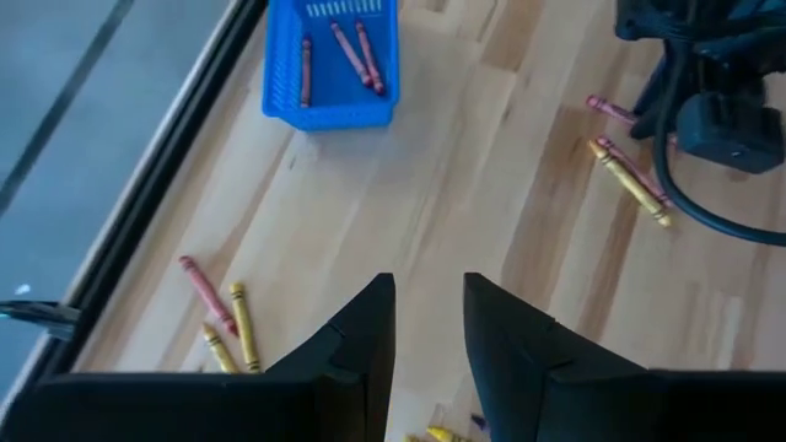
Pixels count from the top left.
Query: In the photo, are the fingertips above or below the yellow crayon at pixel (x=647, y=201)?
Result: below
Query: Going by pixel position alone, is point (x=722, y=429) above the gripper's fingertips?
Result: no
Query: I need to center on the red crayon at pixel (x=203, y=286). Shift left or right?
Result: left
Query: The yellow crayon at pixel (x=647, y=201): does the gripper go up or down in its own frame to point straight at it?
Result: down
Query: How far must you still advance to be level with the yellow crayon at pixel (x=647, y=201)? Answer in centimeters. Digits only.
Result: 21.4
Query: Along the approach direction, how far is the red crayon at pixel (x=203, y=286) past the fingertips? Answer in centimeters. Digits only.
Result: 21.3
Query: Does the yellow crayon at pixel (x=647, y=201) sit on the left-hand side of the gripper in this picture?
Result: no
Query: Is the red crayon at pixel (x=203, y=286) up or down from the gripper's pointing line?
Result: down
